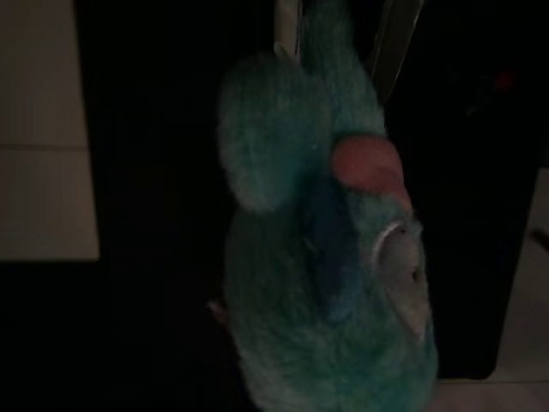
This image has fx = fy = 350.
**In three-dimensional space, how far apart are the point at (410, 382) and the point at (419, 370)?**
0.9 cm.

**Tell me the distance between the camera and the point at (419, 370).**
10.9 cm.

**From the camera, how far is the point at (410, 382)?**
10.3 cm.

